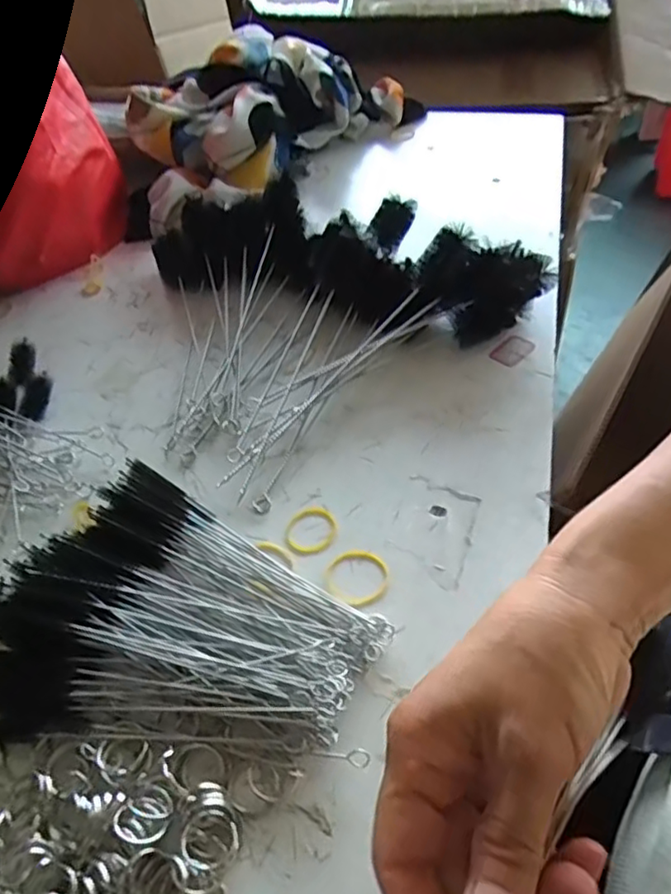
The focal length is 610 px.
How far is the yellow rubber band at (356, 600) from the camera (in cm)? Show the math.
Edge pixels: (325, 578), (389, 578)
Physical span ≈ 3.9 cm
Span in pixels = 389 - 325 = 64 px
Distance from the camera = focal length * physical span / span in pixels = 610 * 3.9 / 64 = 37.2 cm
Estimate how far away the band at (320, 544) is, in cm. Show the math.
Edge pixels: (284, 532), (336, 532)
Physical span ≈ 3.4 cm
Span in pixels = 336 - 284 = 52 px
Distance from the camera = focal length * physical span / span in pixels = 610 * 3.4 / 52 = 39.9 cm
